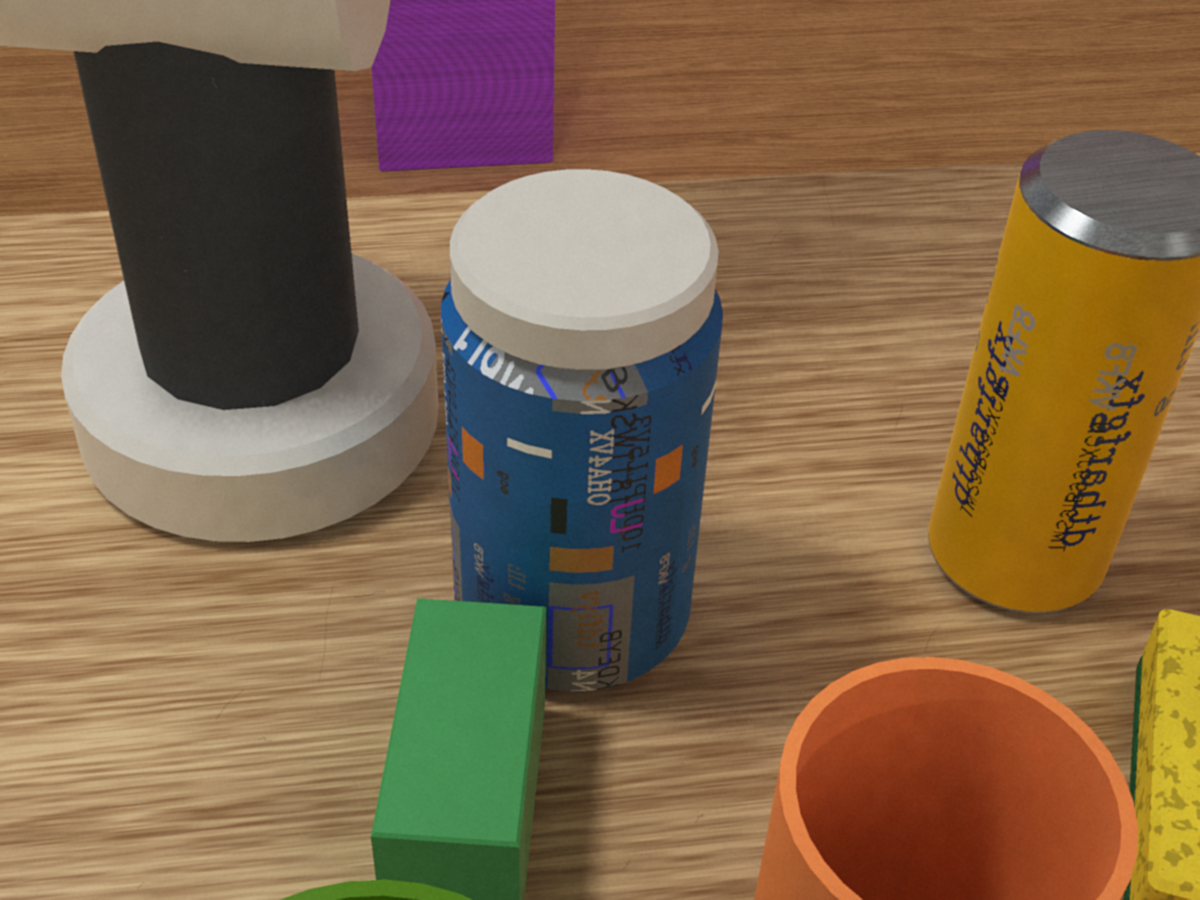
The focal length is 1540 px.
(1) In the real world, how wide is the jar at x=581, y=412?
Solution: ~6.4 cm
(2) If you measured the jar at x=581, y=412 with a tape, what would you get along its longest side?
Solution: ~13.8 cm
(3) What depth does the camera see the box at x=464, y=750 at?
Solution: ~35.6 cm
(4) Guess how far the jar at x=581, y=412 is from the lens.
Solution: ~34.7 cm
